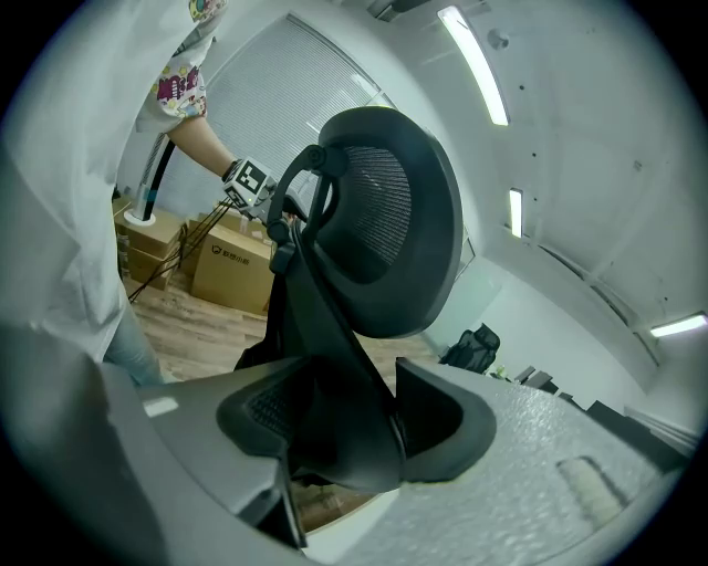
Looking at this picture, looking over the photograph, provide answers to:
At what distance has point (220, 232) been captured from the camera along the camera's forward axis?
0.94 metres

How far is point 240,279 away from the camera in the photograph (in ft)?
3.56

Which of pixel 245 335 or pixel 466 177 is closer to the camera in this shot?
pixel 245 335

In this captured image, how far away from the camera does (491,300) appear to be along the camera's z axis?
2755 mm

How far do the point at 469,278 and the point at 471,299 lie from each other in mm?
457

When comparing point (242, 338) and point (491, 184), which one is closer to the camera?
point (242, 338)

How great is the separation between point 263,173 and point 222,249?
92.4cm

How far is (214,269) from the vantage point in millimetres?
962

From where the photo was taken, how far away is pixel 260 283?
1170mm

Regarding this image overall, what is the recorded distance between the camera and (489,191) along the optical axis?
2.20 metres

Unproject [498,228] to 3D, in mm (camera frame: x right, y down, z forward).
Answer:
(3098, -1056, 2898)

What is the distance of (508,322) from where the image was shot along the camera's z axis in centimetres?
241.6

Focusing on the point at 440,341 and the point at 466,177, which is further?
the point at 440,341

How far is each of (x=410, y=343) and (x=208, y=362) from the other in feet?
9.73

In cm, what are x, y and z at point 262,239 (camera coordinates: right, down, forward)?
(-71.8, -29.5, 119.6)

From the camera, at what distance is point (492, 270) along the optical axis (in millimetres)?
2882

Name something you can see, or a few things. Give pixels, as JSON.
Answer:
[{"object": "backrest", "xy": [386, 233]}]

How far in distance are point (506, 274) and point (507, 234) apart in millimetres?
916
